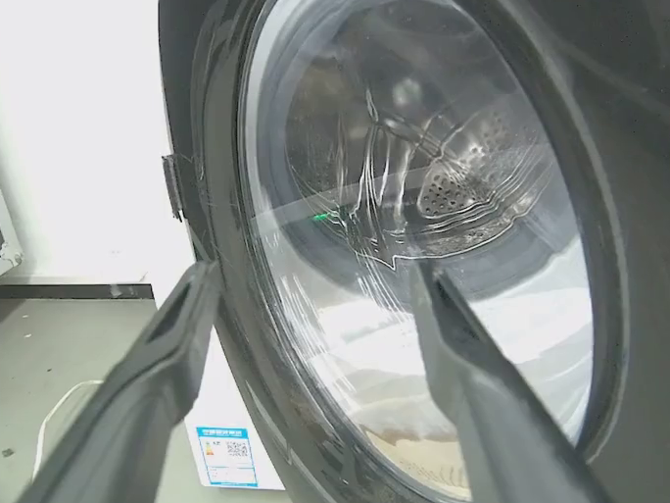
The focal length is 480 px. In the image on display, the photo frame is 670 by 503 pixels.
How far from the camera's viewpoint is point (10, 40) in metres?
0.914

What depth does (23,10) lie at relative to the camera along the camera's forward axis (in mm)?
886

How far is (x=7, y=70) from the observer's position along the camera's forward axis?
37.11 inches

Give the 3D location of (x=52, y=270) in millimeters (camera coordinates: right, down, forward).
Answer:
(-718, 48, 1179)

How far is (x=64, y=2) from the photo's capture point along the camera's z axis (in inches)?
34.37

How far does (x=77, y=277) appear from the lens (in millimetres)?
1182

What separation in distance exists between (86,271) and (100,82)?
1.571 feet

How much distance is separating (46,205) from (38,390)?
1.414ft

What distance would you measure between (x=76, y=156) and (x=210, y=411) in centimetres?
72.6

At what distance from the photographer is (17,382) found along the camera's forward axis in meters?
0.941

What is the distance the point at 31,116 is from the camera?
987 mm

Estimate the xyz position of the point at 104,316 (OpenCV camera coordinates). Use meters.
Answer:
(-0.565, 0.159, 1.143)

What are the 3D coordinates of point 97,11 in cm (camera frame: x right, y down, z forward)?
(-45.2, -45.4, 87.4)

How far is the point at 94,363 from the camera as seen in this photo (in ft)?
3.214

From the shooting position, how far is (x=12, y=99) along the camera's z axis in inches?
38.24
